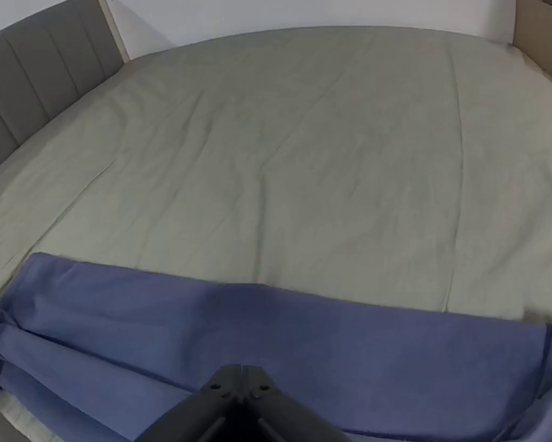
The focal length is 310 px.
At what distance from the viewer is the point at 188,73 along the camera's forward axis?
0.714m

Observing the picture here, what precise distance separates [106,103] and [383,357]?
83.4 cm

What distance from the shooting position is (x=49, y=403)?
0.176m

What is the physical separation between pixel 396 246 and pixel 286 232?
0.333 ft

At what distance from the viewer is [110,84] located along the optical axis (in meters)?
0.846

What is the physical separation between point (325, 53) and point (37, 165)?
0.704 meters

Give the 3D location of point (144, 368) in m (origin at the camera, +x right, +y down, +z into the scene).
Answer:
(-0.097, 0.110, 0.195)

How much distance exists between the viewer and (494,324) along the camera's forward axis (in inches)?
7.42

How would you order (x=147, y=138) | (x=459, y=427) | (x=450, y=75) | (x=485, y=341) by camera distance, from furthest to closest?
(x=450, y=75), (x=147, y=138), (x=485, y=341), (x=459, y=427)

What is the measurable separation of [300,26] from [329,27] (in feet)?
0.400

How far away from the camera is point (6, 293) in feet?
0.856

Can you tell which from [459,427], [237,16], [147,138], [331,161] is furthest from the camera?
[237,16]

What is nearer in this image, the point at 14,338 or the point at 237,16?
the point at 14,338

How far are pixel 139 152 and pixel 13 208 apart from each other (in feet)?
0.886

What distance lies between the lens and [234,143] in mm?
413

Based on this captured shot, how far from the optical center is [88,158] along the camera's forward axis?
471mm

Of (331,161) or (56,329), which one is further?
(331,161)

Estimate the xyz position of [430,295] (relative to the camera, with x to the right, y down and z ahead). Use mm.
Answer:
(125, 57, 222)

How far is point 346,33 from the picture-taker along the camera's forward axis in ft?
2.610

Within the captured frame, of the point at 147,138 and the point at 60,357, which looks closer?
the point at 60,357

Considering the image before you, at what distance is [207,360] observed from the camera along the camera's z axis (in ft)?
0.650

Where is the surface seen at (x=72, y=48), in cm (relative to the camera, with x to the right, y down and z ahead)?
(-69.6, -63.3, 81.2)

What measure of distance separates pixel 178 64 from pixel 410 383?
0.932m
